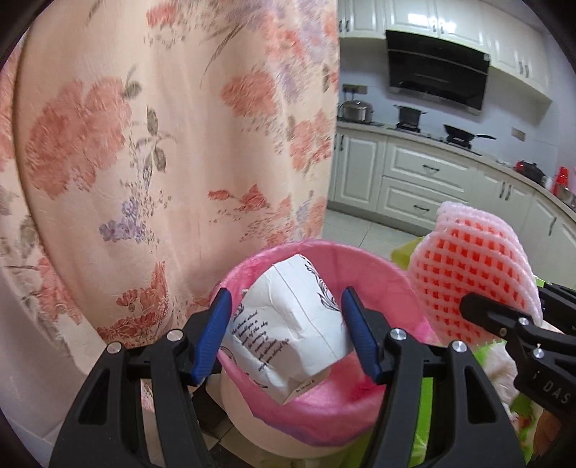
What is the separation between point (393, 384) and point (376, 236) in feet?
5.61

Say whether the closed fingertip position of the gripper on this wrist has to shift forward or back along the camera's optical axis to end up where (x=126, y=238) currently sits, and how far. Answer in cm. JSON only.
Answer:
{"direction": "forward", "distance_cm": 2.8}

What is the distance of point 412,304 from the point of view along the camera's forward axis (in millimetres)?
223

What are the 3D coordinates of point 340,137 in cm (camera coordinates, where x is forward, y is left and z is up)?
(158.6, -42.2, 78.3)

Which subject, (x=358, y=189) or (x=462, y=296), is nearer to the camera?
(x=462, y=296)

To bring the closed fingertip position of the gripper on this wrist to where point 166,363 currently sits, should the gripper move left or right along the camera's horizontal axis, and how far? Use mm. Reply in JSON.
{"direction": "left", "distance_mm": 40}

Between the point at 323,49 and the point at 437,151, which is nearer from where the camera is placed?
the point at 323,49

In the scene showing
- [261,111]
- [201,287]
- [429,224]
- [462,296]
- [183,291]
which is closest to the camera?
[462,296]

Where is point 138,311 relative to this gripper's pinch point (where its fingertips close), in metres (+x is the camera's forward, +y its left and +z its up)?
(0.051, 0.151, -0.041)

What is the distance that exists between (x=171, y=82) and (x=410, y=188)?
1683mm

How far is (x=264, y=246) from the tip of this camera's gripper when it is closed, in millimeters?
251

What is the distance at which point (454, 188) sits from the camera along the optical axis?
4.148 feet

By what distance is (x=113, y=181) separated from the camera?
136 millimetres

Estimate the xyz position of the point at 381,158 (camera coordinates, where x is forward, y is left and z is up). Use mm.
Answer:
(1492, -711, 593)

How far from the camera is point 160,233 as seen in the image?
8.91 inches

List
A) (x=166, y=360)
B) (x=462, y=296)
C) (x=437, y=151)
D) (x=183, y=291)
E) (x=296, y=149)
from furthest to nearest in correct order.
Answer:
(x=437, y=151), (x=296, y=149), (x=183, y=291), (x=462, y=296), (x=166, y=360)

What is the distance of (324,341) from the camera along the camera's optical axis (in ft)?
0.29

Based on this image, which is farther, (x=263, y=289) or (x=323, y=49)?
(x=323, y=49)

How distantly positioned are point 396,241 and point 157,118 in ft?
5.61

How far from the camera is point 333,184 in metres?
1.82

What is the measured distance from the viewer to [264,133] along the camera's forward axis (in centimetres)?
28.1

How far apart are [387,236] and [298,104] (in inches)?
58.89

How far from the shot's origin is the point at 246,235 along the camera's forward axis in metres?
0.36

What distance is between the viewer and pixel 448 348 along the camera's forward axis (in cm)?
6.1

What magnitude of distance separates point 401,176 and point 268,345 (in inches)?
67.03

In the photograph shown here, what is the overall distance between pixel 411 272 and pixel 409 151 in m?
1.59

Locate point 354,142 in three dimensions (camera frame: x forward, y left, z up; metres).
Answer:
(1.546, -0.519, 0.732)
